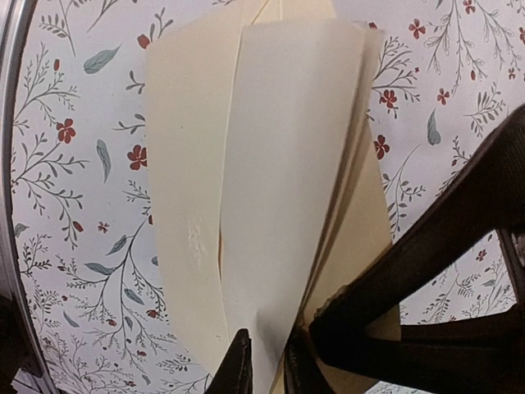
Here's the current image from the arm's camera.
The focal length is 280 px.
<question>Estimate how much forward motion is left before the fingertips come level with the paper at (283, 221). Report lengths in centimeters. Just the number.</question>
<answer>1.6</answer>
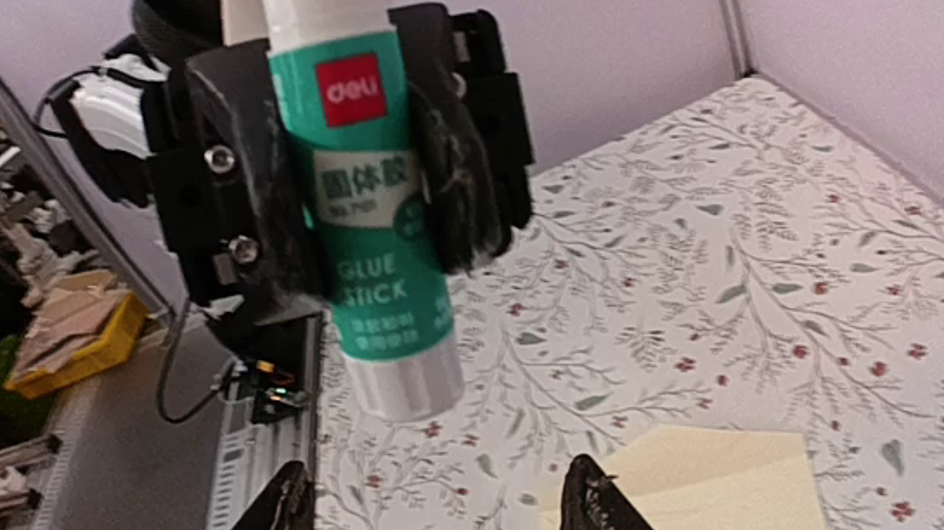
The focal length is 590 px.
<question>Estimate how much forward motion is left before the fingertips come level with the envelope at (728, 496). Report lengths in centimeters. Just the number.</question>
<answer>16.3</answer>
